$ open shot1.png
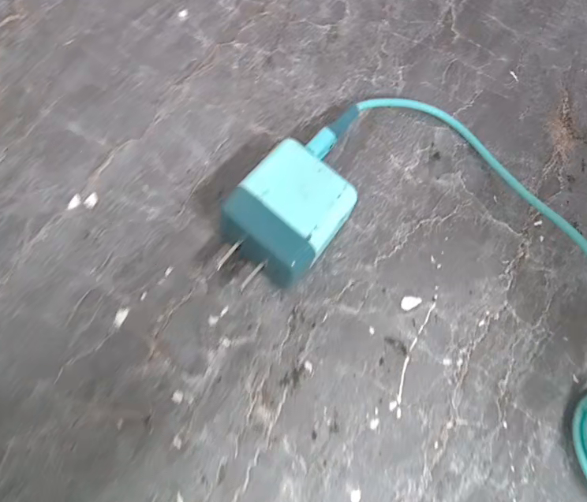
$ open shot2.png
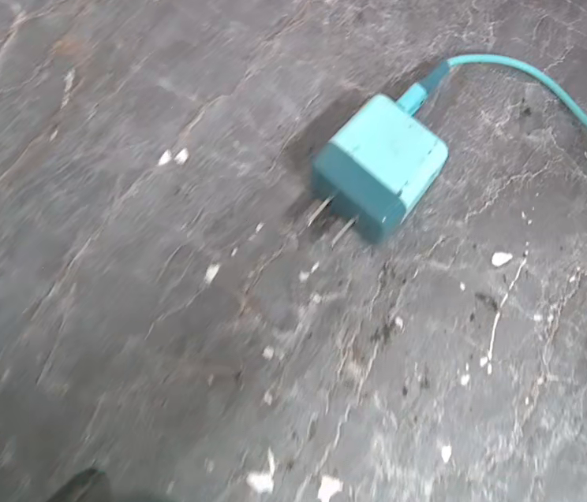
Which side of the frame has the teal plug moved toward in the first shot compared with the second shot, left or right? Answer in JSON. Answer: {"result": "left"}
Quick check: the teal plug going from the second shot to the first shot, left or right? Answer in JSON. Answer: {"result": "left"}
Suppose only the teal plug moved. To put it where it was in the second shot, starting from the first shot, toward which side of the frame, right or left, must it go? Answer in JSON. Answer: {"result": "right"}
